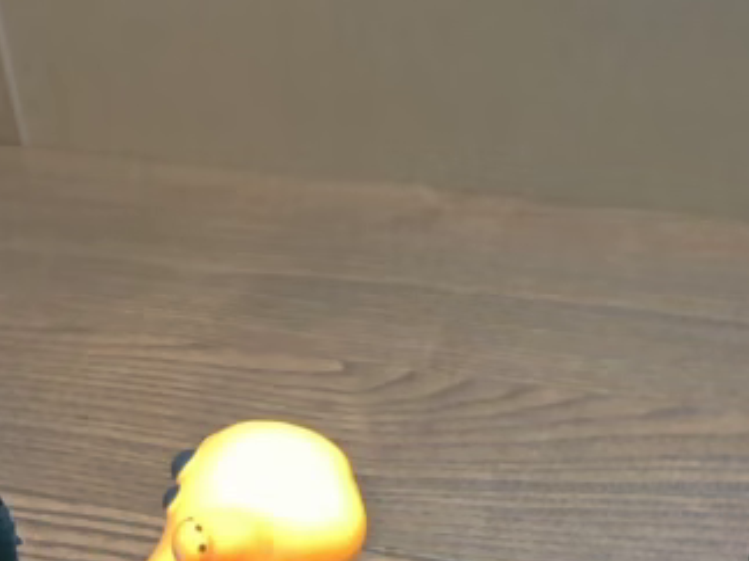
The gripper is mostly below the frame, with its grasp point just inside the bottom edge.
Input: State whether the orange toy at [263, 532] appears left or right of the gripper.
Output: left
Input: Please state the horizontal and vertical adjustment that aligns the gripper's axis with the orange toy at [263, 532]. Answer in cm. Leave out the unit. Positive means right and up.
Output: (-3.8, -10.2)
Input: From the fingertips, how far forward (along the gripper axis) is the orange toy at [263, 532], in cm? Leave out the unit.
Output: 10.1
